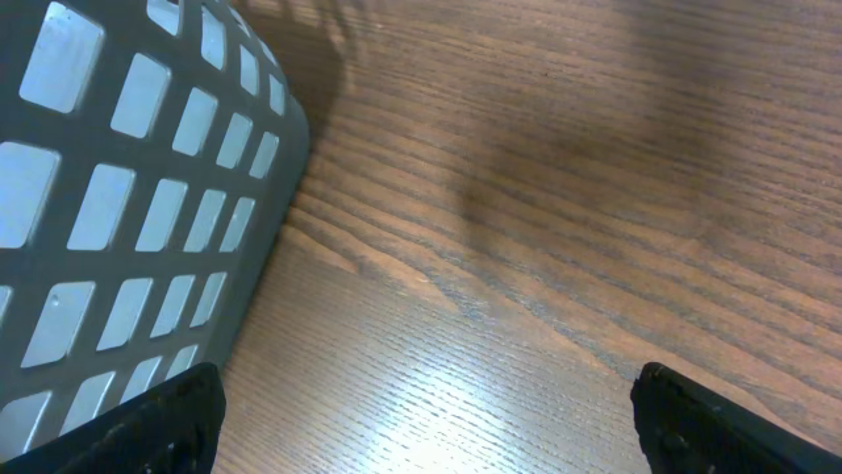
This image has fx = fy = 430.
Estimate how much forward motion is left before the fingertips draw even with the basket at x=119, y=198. 4.1cm.
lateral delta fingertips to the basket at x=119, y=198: Left 8.5cm.
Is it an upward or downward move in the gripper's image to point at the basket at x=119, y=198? Up.
